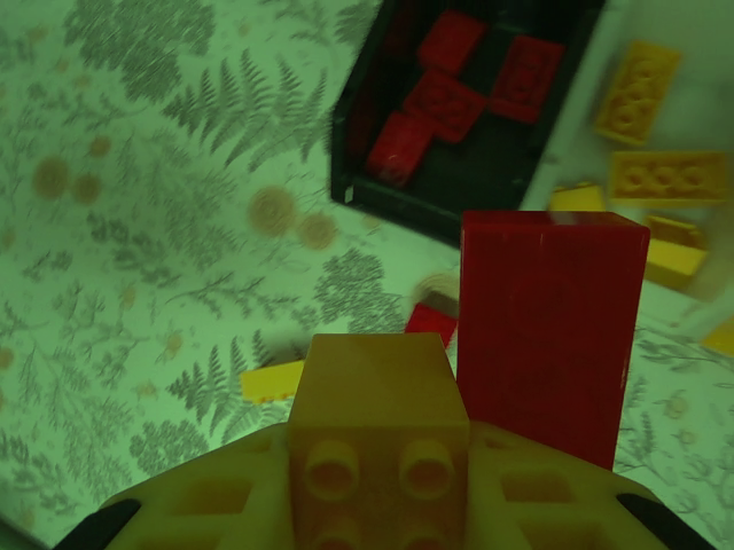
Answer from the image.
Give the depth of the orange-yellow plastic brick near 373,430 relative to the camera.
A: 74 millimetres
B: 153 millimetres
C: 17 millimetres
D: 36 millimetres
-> A: 74 millimetres
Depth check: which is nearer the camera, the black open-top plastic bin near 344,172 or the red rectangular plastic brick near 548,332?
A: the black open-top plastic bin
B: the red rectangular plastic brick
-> B: the red rectangular plastic brick
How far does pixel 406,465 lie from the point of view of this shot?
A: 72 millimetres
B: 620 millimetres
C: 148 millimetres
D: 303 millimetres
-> A: 72 millimetres
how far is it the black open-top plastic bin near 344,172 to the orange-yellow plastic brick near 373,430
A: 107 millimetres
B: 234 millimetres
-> B: 234 millimetres
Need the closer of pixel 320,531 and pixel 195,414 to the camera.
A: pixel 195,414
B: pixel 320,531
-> B: pixel 320,531
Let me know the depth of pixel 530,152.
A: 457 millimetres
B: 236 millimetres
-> B: 236 millimetres
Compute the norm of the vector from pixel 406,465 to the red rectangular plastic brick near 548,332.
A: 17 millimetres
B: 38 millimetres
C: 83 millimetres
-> B: 38 millimetres
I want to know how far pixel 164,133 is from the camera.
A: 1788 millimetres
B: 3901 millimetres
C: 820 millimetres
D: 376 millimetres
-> D: 376 millimetres
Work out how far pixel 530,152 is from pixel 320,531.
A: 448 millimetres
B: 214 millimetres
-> B: 214 millimetres
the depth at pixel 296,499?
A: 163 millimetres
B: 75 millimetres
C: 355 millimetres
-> B: 75 millimetres
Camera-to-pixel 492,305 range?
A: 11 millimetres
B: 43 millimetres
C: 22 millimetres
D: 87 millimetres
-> D: 87 millimetres
